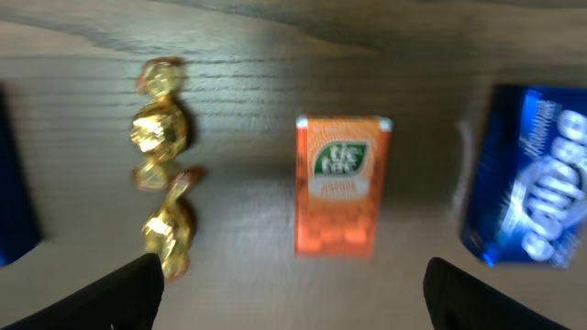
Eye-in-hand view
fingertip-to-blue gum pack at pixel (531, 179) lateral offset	9.2 cm to the right
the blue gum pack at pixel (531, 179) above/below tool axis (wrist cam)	2.0 cm up
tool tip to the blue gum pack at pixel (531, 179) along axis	3.5 cm
